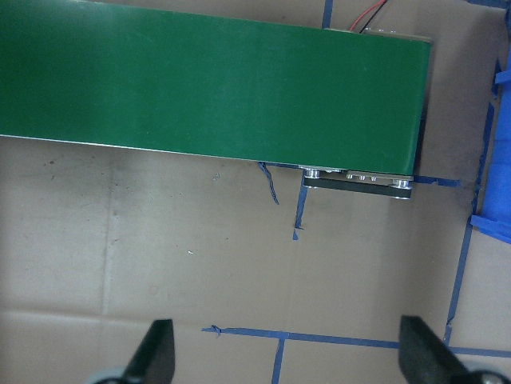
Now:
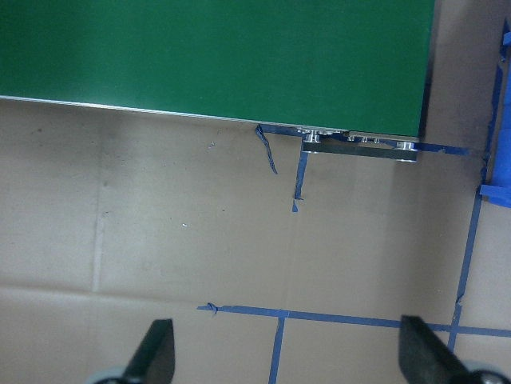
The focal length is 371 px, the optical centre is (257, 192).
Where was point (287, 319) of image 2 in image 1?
[287, 340]
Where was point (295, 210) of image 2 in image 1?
[295, 239]
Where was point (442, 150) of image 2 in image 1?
[435, 182]
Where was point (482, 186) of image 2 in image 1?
[473, 217]
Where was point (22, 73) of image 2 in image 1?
[38, 114]
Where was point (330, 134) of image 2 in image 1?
[329, 171]
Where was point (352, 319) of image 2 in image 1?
[348, 340]
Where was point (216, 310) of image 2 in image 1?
[220, 331]
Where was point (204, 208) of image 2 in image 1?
[209, 236]
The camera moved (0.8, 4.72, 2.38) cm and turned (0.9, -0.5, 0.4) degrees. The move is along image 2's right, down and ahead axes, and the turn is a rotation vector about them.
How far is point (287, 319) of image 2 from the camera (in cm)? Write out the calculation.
In image 1: (287, 340)
Lens distortion: small
Corrected for the turn = (287, 340) rotated by (-0.9, 0.5, -0.4) degrees = (292, 347)
Shift in y = 347 − 319 = 28 px
Pixels from centre = 347 − 192 = 155 px
Depth = (focal length × move down − pixels from centre × move ahead) / shift = (371 × 4.72 − 155 × 2.38) / 28 = (1751.12 − 368.9) / 28 = 1382.22 / 28 = 49.4 cm
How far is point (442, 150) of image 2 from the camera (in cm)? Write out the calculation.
In image 1: (435, 182)
Lens distortion: small
Corrected for the turn = (435, 182) rotated by (-0.9, 0.5, -0.4) degrees = (439, 187)
Shift in y = 187 − 150 = 37 px
Pixels from centre = 187 − 192 = -5 px
Depth = (focal length × move down − pixels from centre × move ahead) / shift = (371 × 4.72 − (-5) × 2.38) / 37 = (1751.12 − (-11.9)) / 37 = 1763.02 / 37 = 47.6 cm
